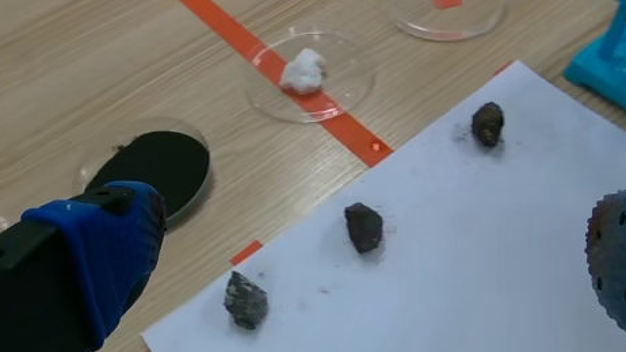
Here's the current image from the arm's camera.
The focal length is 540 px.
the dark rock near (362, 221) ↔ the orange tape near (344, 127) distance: 0.086 m
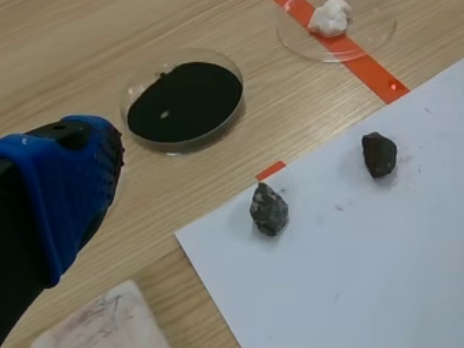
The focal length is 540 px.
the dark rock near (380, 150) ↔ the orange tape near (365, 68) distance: 0.088 m
